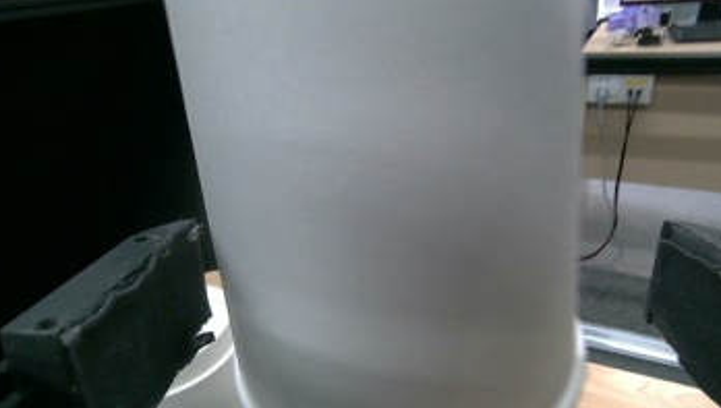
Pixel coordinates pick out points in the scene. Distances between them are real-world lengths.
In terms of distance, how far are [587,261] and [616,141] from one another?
1.609 ft

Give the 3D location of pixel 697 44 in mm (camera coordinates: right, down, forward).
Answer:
(929, -441, 1182)

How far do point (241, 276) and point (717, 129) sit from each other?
1.56 metres

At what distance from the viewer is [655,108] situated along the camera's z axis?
127.3cm

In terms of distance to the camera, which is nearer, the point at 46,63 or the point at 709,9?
the point at 46,63

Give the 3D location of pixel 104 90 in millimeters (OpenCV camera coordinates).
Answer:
(-630, -281, 1149)

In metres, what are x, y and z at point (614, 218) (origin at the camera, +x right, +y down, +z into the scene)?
(0.914, 0.052, 1.561)

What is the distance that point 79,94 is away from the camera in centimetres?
110.0

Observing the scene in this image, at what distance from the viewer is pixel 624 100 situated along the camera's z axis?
1290 millimetres

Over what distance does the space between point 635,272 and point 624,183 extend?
34.9cm

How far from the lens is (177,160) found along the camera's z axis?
134.8cm

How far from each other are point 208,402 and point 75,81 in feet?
3.77

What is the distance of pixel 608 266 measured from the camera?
62.37 inches

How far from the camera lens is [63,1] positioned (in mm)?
1037

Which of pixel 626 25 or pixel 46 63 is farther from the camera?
pixel 626 25

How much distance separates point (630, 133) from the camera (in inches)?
52.64

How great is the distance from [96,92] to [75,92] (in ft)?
0.16

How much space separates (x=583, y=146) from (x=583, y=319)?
56.0cm

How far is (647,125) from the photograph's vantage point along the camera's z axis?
4.272ft

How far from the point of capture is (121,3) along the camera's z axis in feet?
3.75
